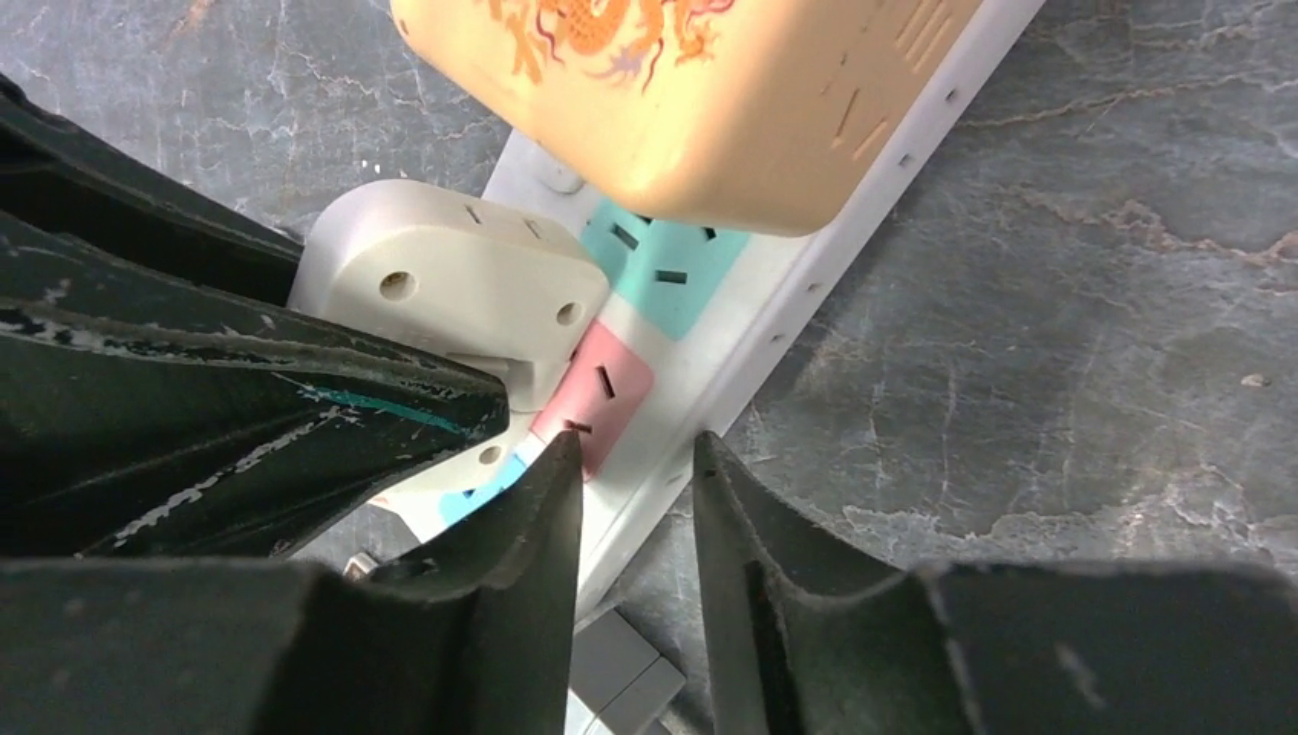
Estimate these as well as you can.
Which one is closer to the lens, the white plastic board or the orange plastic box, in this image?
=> The orange plastic box
